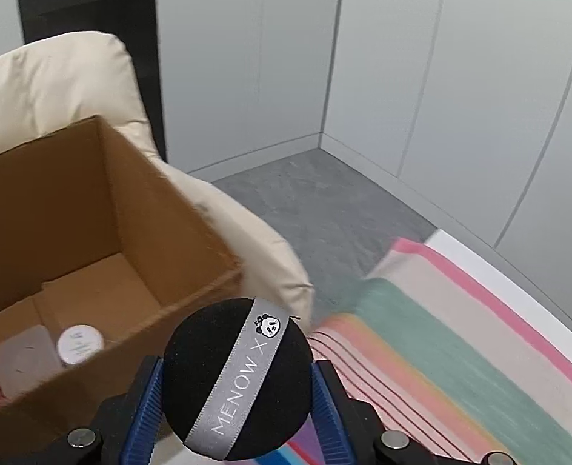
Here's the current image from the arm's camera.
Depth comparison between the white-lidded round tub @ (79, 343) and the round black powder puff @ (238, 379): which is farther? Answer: white-lidded round tub
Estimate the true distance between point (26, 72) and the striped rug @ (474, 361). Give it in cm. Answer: 73.7
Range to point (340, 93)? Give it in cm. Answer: 147.2
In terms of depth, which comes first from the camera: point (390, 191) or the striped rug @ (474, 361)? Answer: striped rug @ (474, 361)
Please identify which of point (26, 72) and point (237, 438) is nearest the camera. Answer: point (237, 438)
